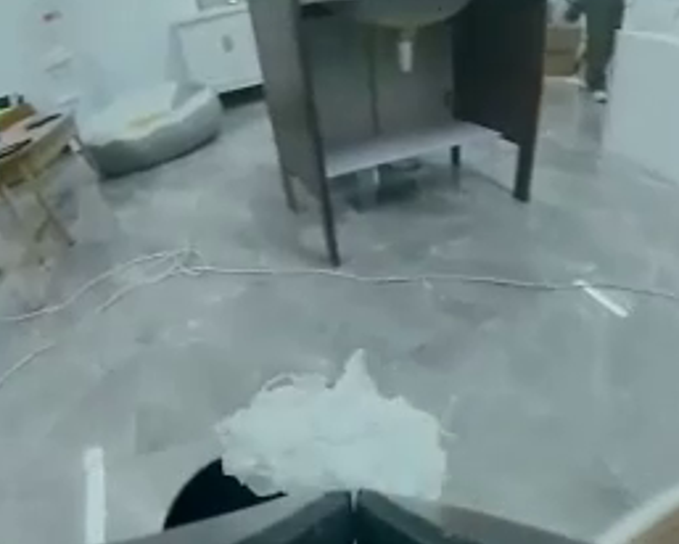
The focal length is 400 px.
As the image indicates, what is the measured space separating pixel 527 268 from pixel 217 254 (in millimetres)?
938

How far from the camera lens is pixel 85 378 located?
2.931 feet

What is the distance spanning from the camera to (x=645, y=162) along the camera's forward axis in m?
1.45

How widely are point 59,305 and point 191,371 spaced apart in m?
0.68

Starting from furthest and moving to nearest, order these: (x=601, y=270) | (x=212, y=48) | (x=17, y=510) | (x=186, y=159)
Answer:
1. (x=212, y=48)
2. (x=186, y=159)
3. (x=601, y=270)
4. (x=17, y=510)

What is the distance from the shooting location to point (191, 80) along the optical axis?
2.84 m

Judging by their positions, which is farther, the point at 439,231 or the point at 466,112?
the point at 466,112

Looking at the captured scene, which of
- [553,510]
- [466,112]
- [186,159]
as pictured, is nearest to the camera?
[553,510]

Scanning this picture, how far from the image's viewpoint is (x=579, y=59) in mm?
2927

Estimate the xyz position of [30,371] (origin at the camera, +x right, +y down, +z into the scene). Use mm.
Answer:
(-867, 264, 938)

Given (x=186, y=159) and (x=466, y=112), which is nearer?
(x=466, y=112)

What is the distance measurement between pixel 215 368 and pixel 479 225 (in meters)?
0.88

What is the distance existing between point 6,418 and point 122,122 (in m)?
1.98

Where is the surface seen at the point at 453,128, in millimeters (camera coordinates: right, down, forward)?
(409, -529, 1384)

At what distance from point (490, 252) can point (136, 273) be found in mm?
1126

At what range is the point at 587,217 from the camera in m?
1.18

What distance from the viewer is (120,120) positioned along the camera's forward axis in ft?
7.43

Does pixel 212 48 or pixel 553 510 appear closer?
pixel 553 510

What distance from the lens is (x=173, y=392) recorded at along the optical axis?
82.8cm

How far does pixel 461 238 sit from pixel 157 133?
1819mm

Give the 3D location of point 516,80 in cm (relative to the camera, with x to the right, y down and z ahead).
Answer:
(55.3, -61.4, 113.9)

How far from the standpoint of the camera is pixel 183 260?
1.27 meters

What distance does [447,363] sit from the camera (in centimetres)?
79.7
